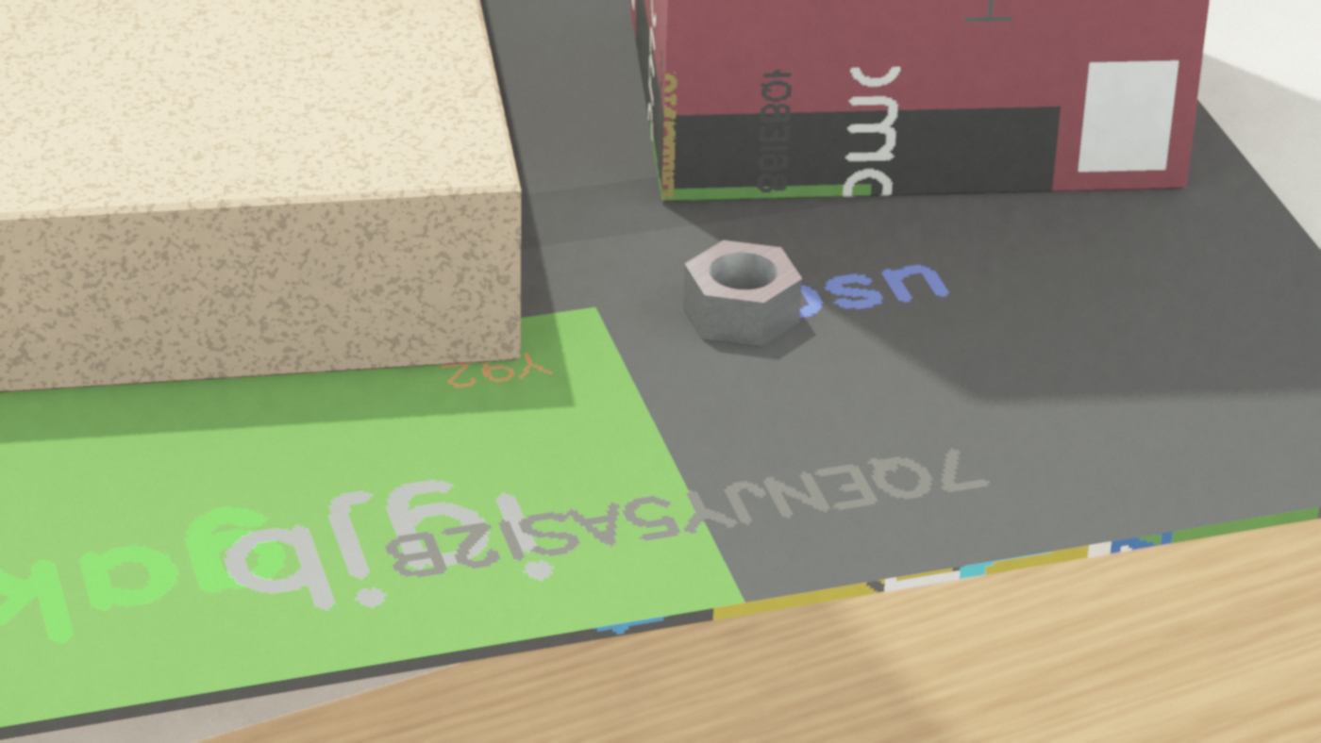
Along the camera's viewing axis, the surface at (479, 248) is 54.5 cm out.
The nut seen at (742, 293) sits 56.0 cm from the camera.
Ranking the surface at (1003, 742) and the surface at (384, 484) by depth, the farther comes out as the surface at (1003, 742).
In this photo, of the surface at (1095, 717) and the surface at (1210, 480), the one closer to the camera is the surface at (1210, 480).
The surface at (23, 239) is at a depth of 53.2 cm.
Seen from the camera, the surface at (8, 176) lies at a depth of 53.8 cm.
